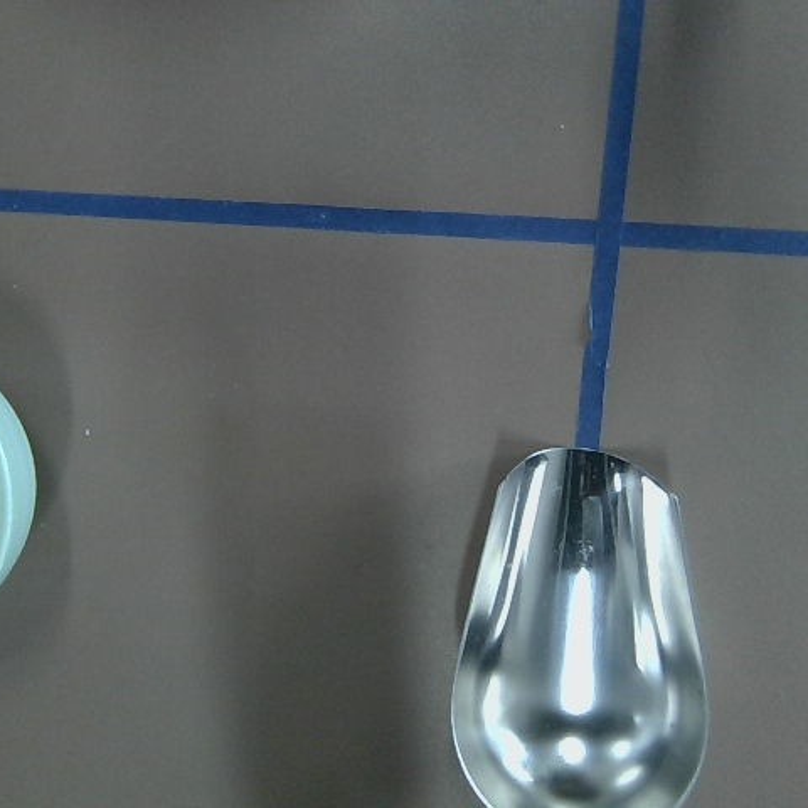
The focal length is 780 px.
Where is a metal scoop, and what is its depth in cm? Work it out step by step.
Position in the image: (581, 689)
Edges: (465, 627), (694, 627)
Apparent size = 694 - 465 = 229 px
Actual size: about 9.1 cm
Depth = focal length * actual size / apparent size = 780 * 9.1 / 229 = 31.0 cm
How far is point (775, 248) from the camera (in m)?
0.310
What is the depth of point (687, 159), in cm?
31.1
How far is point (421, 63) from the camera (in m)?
0.319
